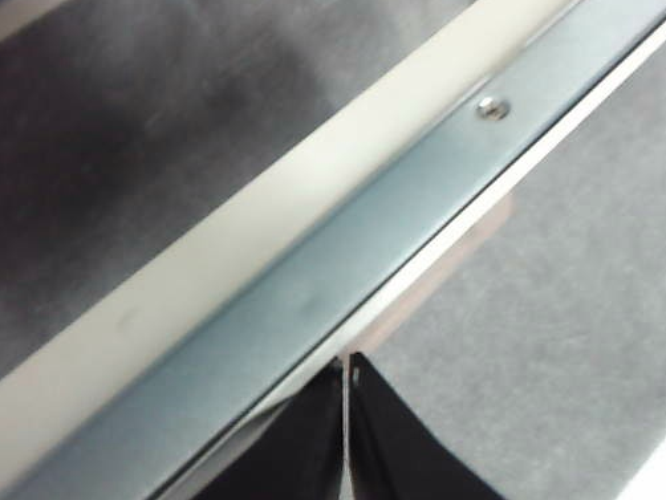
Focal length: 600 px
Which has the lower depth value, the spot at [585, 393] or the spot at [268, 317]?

The nearer one is the spot at [268, 317].

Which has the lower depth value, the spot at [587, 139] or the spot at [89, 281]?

The nearer one is the spot at [89, 281].

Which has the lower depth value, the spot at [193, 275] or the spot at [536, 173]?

The nearer one is the spot at [193, 275].

